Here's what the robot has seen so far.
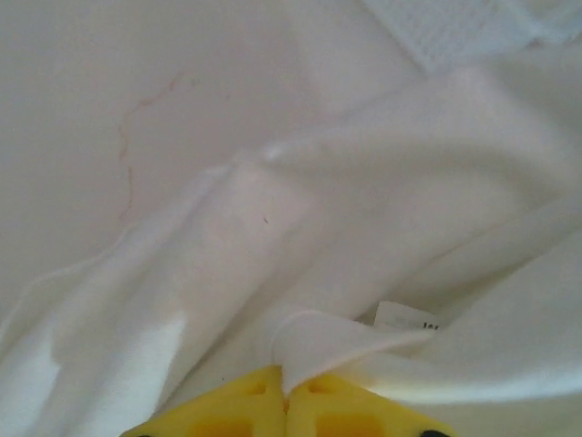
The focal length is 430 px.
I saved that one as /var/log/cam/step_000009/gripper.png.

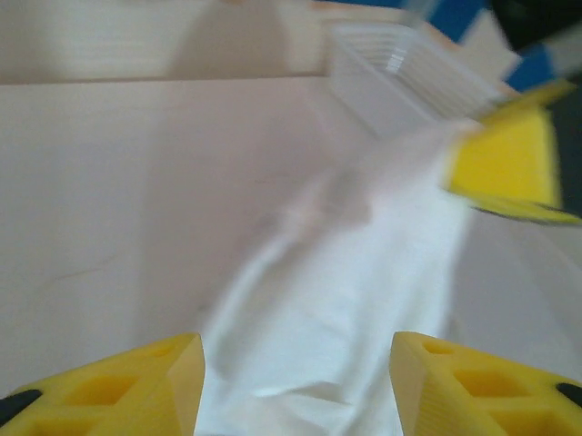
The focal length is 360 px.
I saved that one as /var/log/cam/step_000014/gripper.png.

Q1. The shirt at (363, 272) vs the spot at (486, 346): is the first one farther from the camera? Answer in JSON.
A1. {"result": false}

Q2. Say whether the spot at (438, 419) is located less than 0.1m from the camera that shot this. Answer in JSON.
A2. {"result": true}

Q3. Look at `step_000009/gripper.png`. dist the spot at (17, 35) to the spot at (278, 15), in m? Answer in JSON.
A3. {"result_m": 0.198}

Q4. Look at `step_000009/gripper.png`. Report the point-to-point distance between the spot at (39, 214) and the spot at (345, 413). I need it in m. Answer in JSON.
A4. {"result_m": 0.191}

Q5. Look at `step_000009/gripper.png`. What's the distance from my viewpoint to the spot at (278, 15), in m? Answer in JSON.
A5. {"result_m": 0.358}

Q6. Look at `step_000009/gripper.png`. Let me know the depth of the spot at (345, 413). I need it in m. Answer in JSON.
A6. {"result_m": 0.071}

